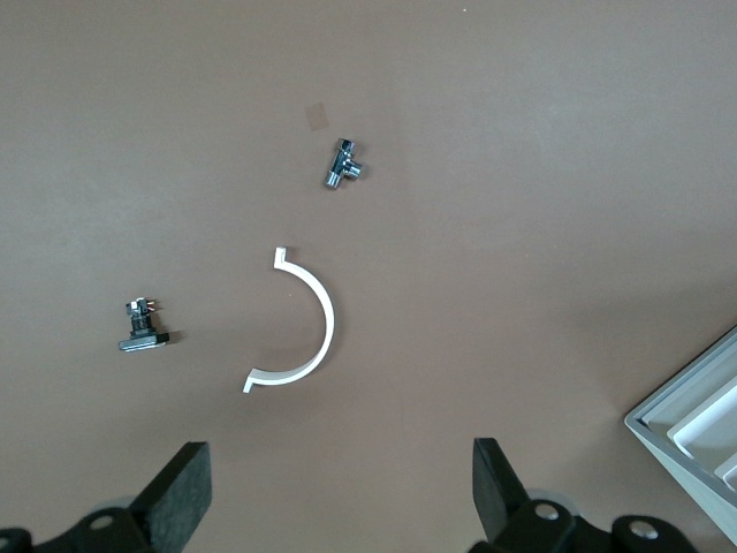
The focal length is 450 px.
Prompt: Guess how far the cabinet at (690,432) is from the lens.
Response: 19.7 inches

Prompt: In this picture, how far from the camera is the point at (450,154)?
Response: 21.6 inches

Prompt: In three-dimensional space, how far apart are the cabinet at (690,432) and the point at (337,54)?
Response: 23.5 inches

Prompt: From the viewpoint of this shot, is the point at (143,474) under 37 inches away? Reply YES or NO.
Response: YES

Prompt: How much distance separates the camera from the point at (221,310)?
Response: 22.9 inches

